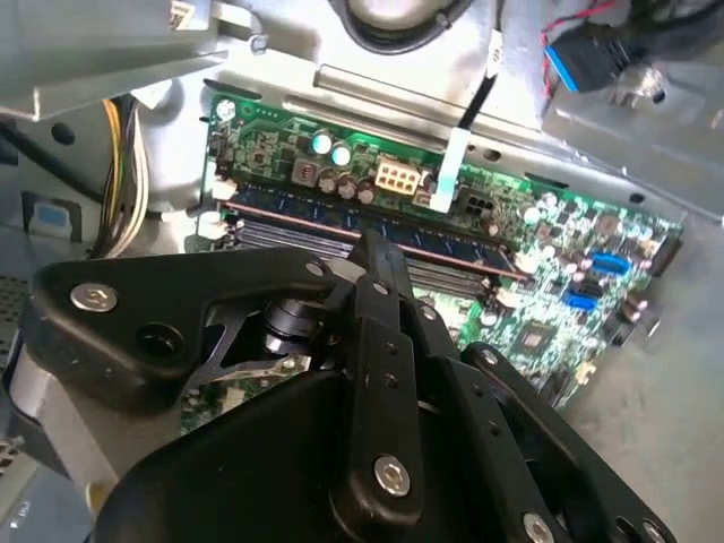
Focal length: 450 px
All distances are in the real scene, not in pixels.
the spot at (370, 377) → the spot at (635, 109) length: 0.14 m.
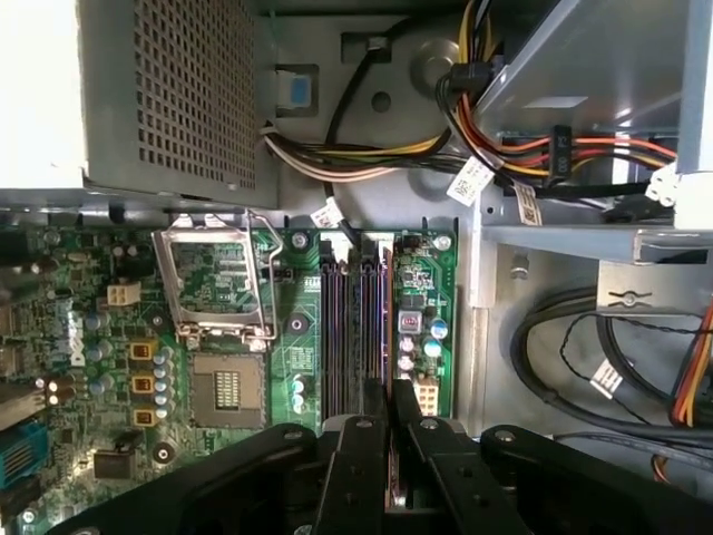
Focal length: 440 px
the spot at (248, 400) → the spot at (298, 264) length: 0.08 m.
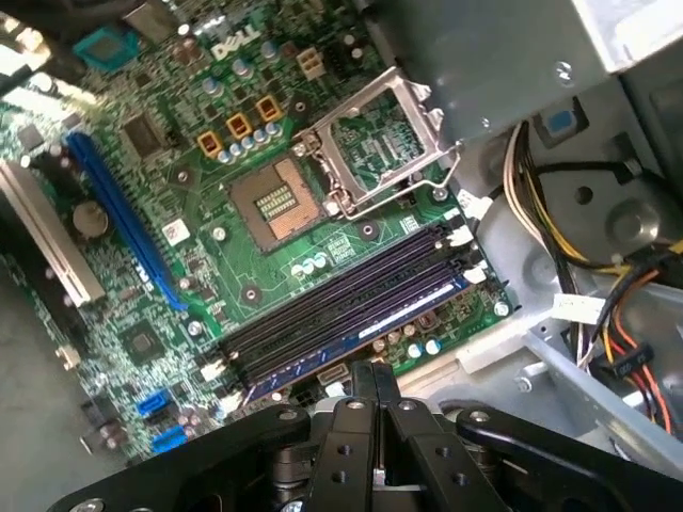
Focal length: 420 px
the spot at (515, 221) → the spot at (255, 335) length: 0.16 m.
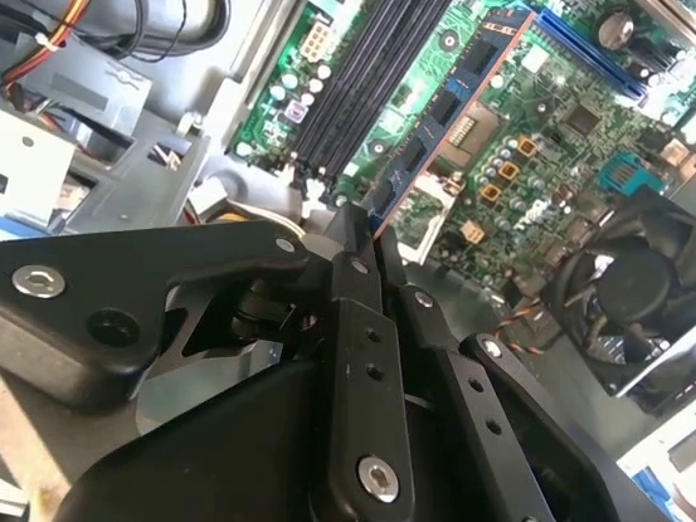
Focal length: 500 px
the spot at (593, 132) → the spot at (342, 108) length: 0.17 m.
